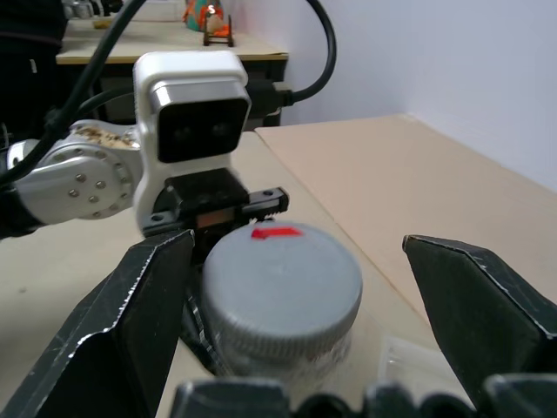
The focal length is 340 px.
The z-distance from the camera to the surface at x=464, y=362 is 0.076 meters.
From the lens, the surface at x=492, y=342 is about 0.067 meters away.
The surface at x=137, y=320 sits 0.063 meters from the camera.
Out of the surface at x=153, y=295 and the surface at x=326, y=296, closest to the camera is the surface at x=153, y=295.
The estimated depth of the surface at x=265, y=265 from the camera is 0.102 meters.
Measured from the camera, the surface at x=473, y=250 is 0.076 meters away.
